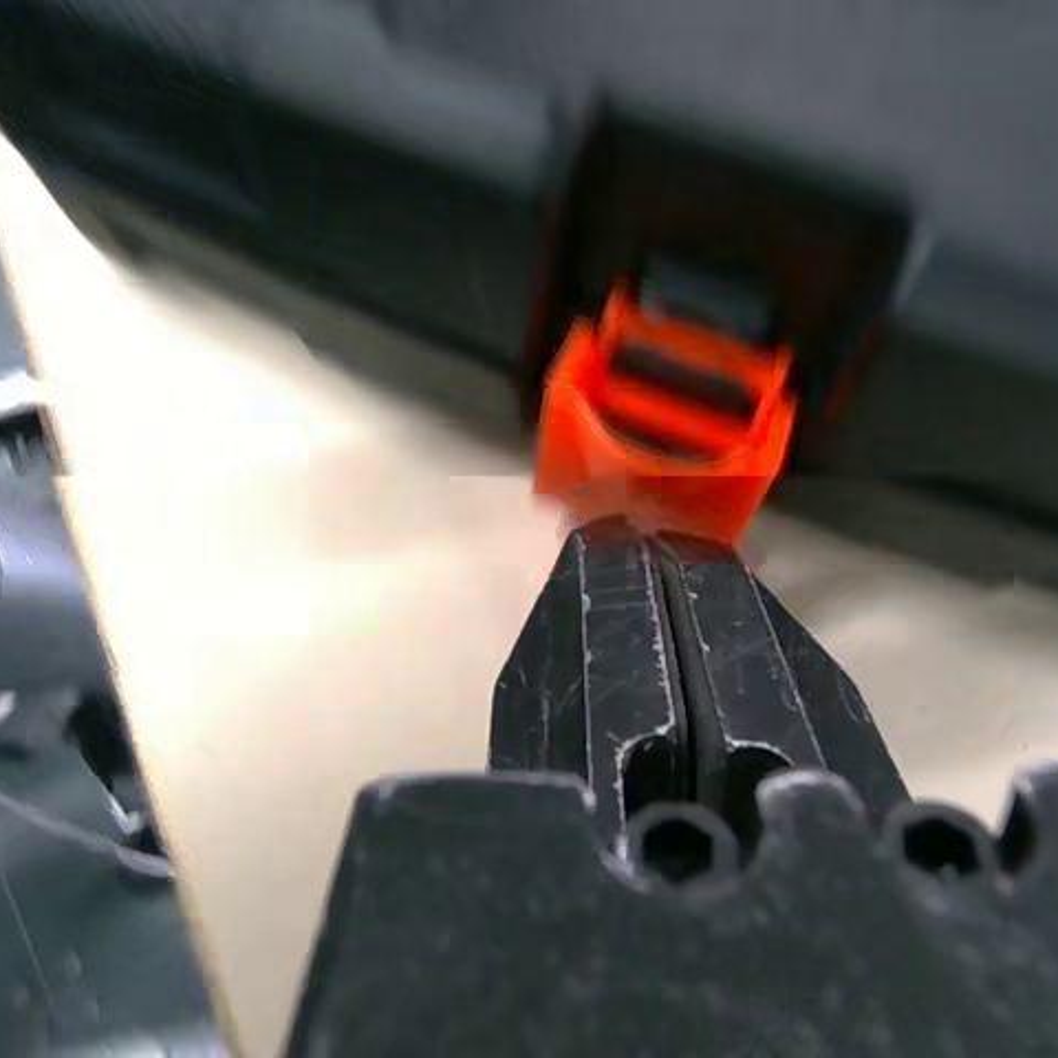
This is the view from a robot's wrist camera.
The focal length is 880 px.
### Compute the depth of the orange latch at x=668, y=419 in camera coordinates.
9.6cm

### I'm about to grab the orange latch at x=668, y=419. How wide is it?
2.7cm

